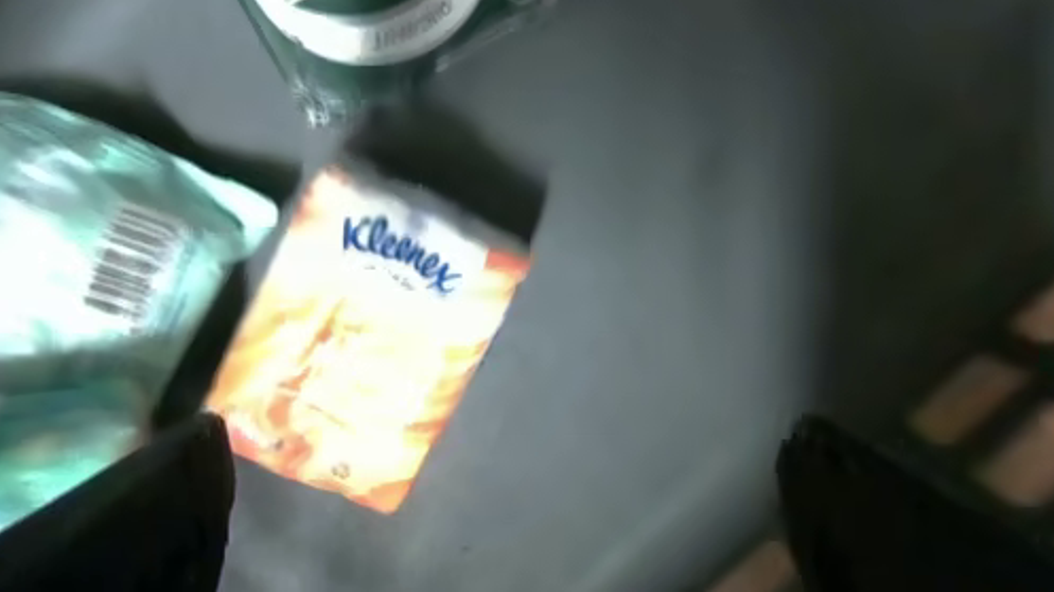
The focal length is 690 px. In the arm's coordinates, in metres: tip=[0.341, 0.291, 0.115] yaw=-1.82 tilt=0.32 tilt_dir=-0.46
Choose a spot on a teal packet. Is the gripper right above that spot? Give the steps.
Teal packet: at (20, 283)
Going straight down, the gripper lands at: (479, 320)
Offset right in the picture ≈ -0.099 m
Offset up in the picture ≈ 0.010 m
Picture right, in the arm's axes = (cos(yaw), sin(yaw)) = (cos(-1.82), sin(-1.82)) = (-0.247, -0.969)
Picture up, in the arm's axes = (-sin(yaw), cos(yaw)) = (0.969, -0.247)
Move = offset right × picture right + offset up × picture up = -0.099 × (-0.247, -0.969) + 0.010 × (0.969, -0.247) = (0.034, 0.093) m
New position = tip + move = (0.341, 0.291) + (0.034, 0.093) = (0.375, 0.384) m
Distance to move = √(0.034² + 0.093²) = 0.099 m
Lined up (within 0.02 m)? 0.099 ≥ 0.02, so no
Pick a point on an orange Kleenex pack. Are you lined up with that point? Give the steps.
Orange Kleenex pack: at (372, 338)
Going straight down, the gripper lands at: (479, 320)
Offset right in the picture ≈ -0.025 m
Offset up in the picture ≈ -0.004 m
Picture right, in the arm's axes = (cos(yaw), sin(yaw)) = (cos(-1.82), sin(-1.82)) = (-0.247, -0.969)
Picture up, in the arm's axes = (-sin(yaw), cos(yaw)) = (0.969, -0.247)
Move = offset right × picture right + offset up × picture up = -0.025 × (-0.247, -0.969) + (-0.004) × (0.969, -0.247) = (0.002, 0.025) m
New position = tip + move = (0.341, 0.291) + (0.002, 0.025) = (0.343, 0.316) m
Distance to move = √(0.002² + 0.025²) = 0.025 m
Lined up (within 0.02 m)? 0.025 ≥ 0.02, so no
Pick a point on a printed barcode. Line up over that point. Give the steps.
Printed barcode: at (132, 259)
Going straight down, the gripper lands at: (479, 320)
Offset right in the picture ≈ -0.078 m
Offset up in the picture ≈ 0.014 m
Picture right, in the arm's axes = (cos(yaw), sin(yaw)) = (cos(-1.82), sin(-1.82)) = (-0.247, -0.969)
Picture up, in the arm's axes = (-sin(yaw), cos(yaw)) = (0.969, -0.247)
Move = offset right × picture right + offset up × picture up = -0.078 × (-0.247, -0.969) + 0.014 × (0.969, -0.247) = (0.033, 0.072) m
New position = tip + move = (0.341, 0.291) + (0.033, 0.072) = (0.374, 0.363) m
Distance to move = √(0.033² + 0.072²) = 0.079 m
Lined up already (within 0.02 m)? 0.079 ≥ 0.02, so no
